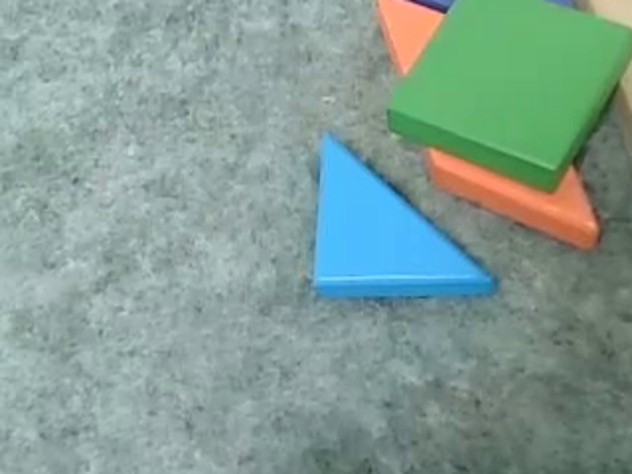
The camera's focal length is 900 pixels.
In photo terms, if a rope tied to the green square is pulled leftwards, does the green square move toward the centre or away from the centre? Toward the centre
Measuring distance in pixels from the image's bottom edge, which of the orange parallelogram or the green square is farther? The green square
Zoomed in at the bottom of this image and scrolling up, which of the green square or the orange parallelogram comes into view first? The orange parallelogram
